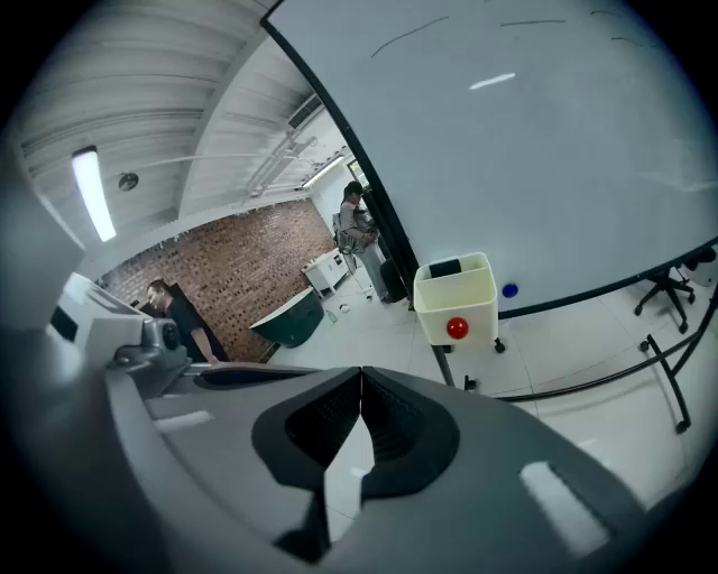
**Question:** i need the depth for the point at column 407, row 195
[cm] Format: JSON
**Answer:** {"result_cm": 27.7}

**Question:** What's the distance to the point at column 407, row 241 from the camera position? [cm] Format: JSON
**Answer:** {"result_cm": 32.0}

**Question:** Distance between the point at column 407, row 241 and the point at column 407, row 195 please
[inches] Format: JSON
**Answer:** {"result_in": 3.4}

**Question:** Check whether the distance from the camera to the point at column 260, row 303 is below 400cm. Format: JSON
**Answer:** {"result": true}

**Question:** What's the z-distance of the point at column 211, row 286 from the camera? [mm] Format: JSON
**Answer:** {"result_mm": 2013}

